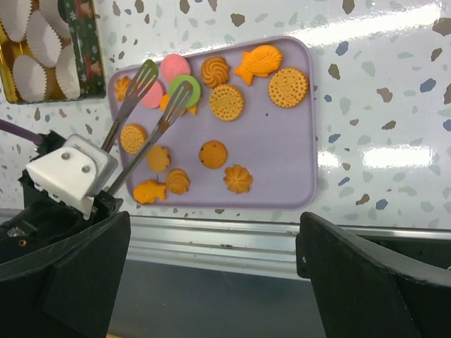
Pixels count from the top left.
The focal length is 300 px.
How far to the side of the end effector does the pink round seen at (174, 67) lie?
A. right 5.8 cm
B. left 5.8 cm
B.
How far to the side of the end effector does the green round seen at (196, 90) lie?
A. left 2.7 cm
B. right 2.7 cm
A.
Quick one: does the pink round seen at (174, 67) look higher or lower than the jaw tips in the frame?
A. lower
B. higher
B.
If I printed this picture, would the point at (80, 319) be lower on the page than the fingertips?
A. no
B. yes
B.
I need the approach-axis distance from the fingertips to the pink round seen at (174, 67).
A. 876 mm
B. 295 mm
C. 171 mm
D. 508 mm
B.
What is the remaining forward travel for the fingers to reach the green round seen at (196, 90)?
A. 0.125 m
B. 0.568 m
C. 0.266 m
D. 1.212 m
C.
